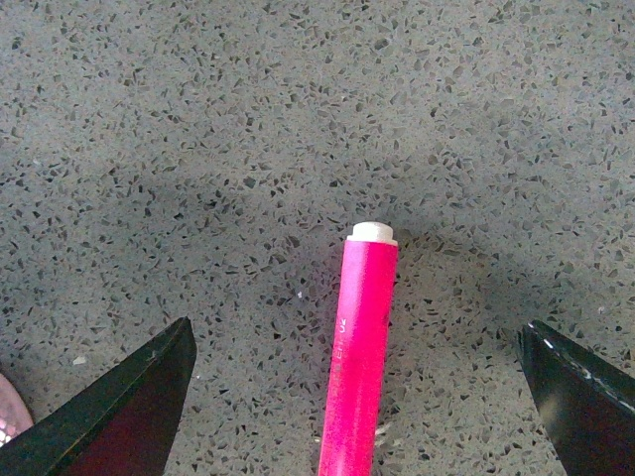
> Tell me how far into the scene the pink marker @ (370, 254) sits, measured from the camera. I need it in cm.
10.6
